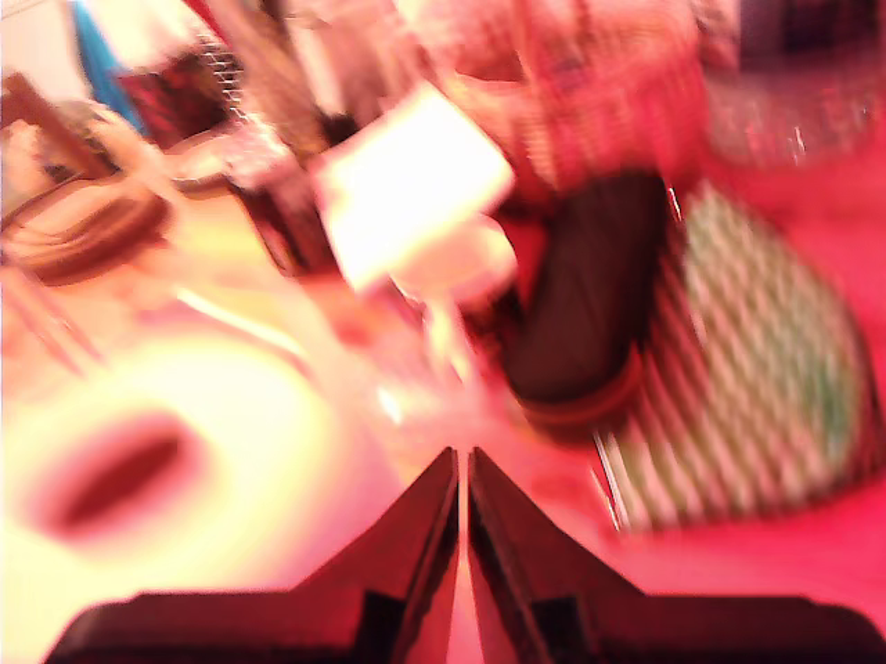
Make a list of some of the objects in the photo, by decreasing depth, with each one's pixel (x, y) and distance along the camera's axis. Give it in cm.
- clear glass container: [788, 82], 49.6 cm
- red woven basket: [583, 97], 47.4 cm
- green patterned pouch: [756, 396], 35.2 cm

